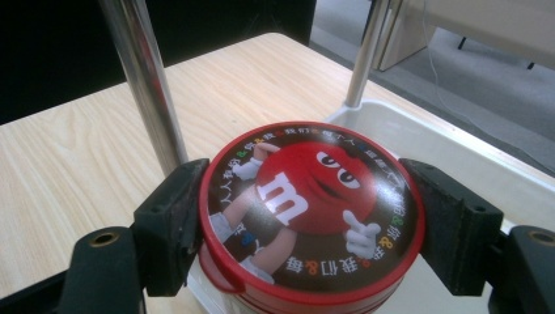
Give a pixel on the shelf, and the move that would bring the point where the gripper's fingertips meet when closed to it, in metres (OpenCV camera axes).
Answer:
(452, 151), offset (0.132, -0.011, 0.115)

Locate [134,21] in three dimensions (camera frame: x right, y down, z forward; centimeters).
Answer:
(-4.3, -4.1, 8.6)

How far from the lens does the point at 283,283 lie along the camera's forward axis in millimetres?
66

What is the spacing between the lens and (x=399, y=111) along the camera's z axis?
0.792 ft

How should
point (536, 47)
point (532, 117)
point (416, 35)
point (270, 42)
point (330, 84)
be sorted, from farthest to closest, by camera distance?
point (416, 35)
point (532, 117)
point (536, 47)
point (270, 42)
point (330, 84)

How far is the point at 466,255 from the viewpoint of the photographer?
0.227ft

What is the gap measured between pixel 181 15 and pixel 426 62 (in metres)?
1.63

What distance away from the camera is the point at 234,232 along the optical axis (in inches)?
2.94

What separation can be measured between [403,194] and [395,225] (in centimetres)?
1.2

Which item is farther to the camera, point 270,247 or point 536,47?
point 536,47

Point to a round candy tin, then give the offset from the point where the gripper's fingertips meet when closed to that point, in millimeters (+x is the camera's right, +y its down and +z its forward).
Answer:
(313, 202), offset (1, 6, -31)

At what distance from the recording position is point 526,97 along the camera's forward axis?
1.56 metres

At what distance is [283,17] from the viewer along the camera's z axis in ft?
2.90

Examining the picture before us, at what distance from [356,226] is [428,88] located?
1767 mm

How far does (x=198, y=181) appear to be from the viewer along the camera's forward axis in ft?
0.28

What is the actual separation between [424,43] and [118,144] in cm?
206.7

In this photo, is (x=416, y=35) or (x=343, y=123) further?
(x=416, y=35)

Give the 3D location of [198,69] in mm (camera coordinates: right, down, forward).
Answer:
(-113, -125, 407)

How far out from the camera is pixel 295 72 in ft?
1.36

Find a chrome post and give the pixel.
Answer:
(140,72)
